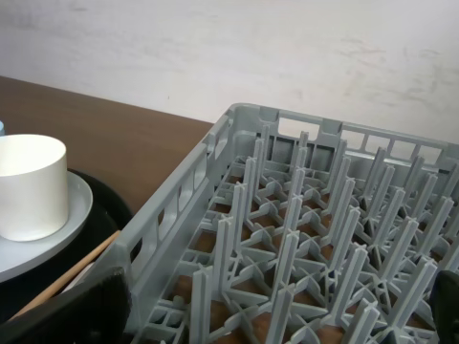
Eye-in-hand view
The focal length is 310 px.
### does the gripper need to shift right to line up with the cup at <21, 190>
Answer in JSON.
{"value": false}

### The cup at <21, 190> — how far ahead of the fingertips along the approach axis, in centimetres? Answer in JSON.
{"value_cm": 15.2}

